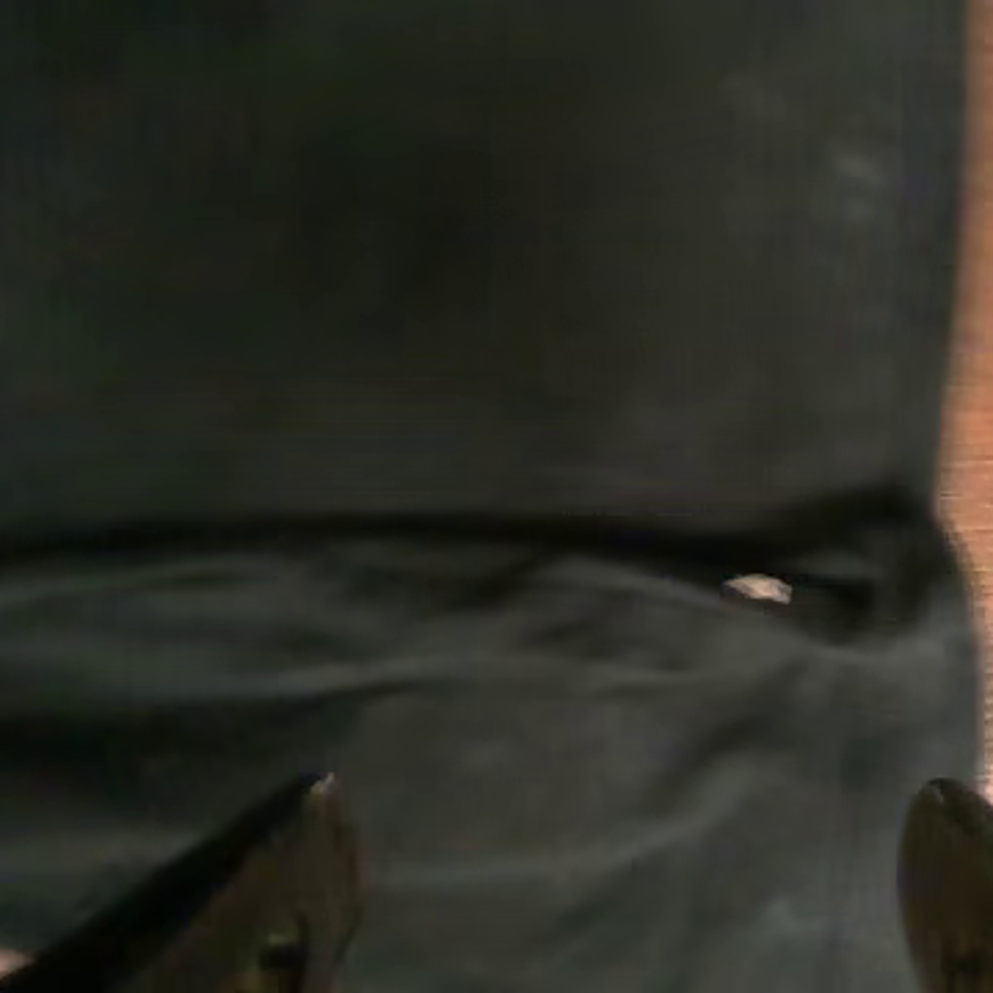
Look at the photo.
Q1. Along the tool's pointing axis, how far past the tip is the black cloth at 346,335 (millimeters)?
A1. 111 millimeters

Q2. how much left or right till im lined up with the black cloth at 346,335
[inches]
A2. Left 2.3 inches

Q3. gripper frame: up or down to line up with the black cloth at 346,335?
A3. Up

